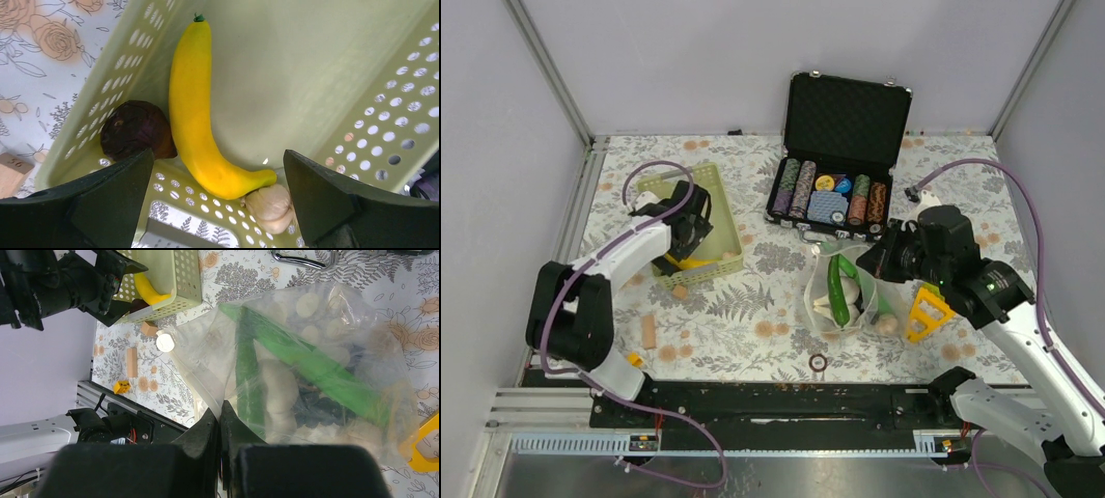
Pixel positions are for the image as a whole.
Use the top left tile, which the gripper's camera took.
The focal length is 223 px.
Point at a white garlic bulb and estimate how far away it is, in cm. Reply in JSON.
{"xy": [270, 204], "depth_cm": 19.8}
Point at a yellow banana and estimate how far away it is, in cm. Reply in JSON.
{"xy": [194, 103], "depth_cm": 16.3}
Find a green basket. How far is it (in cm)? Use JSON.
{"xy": [290, 77], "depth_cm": 20.5}
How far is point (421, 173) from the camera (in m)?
0.229
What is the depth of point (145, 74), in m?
0.180
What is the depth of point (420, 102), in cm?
17.6
